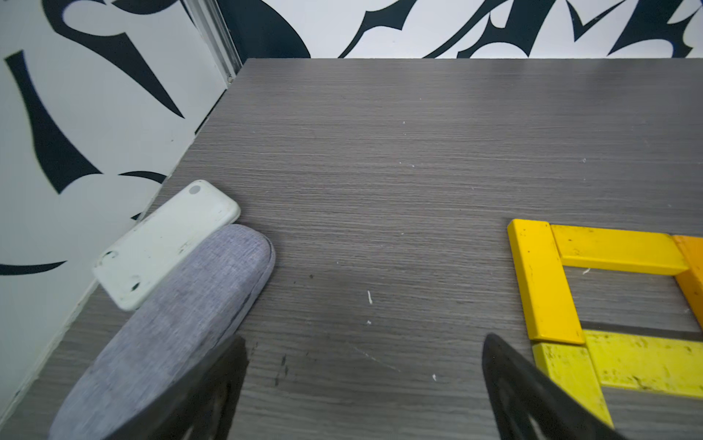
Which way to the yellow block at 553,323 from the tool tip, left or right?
Right
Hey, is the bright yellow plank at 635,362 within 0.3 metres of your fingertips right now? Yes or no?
Yes
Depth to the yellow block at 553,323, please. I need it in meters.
0.171 metres
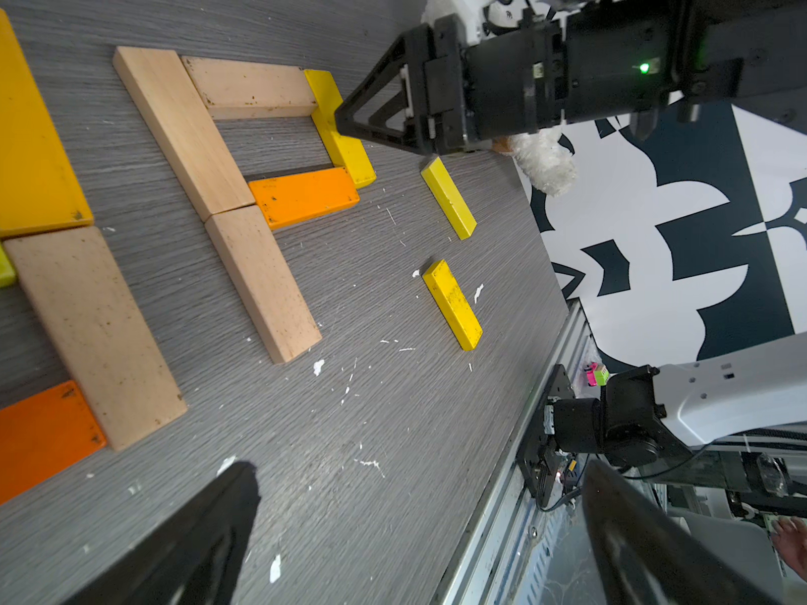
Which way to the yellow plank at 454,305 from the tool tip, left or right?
Right
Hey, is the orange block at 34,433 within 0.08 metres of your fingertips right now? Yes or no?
No
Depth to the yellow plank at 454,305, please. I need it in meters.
0.346 metres
